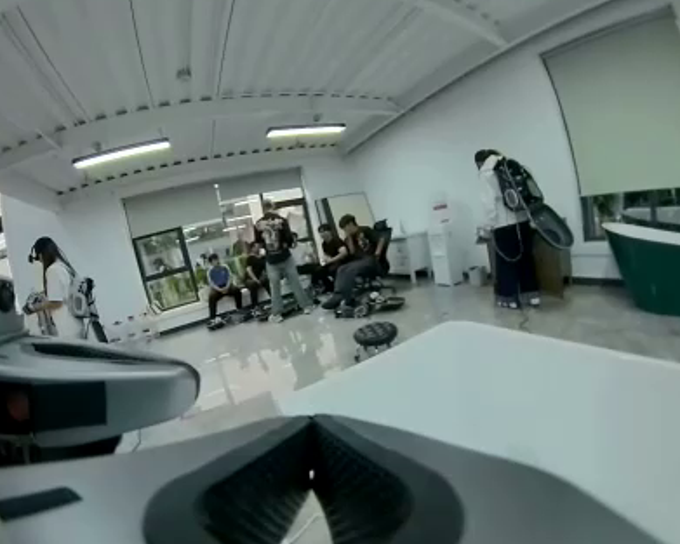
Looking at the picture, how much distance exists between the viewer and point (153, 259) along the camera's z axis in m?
3.92

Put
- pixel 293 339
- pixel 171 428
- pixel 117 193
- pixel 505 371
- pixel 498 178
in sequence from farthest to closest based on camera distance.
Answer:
pixel 117 193 > pixel 293 339 > pixel 498 178 > pixel 171 428 > pixel 505 371

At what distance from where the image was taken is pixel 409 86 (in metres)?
3.31

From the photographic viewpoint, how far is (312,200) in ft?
16.25

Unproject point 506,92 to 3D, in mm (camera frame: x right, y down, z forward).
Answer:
(2009, -2121, 2555)

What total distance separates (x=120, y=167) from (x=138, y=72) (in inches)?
86.54

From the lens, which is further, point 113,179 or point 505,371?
point 113,179

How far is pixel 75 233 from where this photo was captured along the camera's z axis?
3.14m

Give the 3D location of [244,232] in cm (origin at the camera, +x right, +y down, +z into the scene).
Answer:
(-173.3, -74.2, 457.1)

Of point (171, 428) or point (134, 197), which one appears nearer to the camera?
point (171, 428)

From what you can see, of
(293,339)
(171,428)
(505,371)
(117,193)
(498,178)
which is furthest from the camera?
(117,193)

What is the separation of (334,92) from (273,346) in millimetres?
3287

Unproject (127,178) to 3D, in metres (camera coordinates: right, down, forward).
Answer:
(-3.540, -1.642, 3.519)

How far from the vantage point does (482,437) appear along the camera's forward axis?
2.632ft

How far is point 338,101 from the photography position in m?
3.23

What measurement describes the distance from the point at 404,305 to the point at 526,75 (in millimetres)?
3060

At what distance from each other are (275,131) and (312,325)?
248.7 centimetres

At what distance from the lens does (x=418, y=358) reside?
0.83 meters

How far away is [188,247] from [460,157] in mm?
4540

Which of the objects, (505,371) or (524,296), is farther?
(524,296)

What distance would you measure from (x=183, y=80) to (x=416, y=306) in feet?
11.34

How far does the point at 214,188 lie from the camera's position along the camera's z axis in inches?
170.52

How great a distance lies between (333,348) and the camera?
7.674ft
